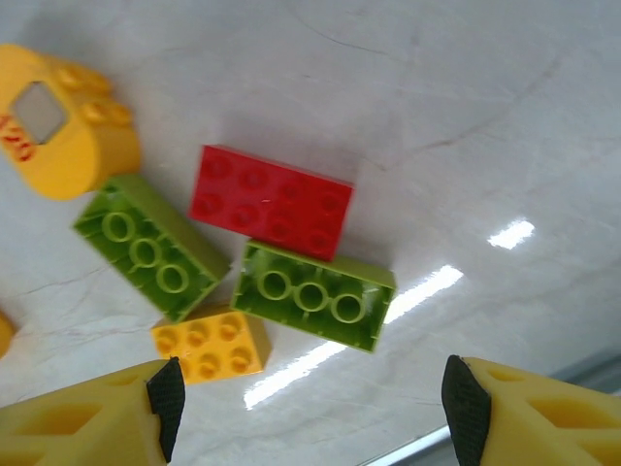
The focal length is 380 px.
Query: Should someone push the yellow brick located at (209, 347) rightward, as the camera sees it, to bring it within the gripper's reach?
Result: Yes.
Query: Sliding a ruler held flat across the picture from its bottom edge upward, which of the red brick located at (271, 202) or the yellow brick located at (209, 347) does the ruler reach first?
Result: The yellow brick.
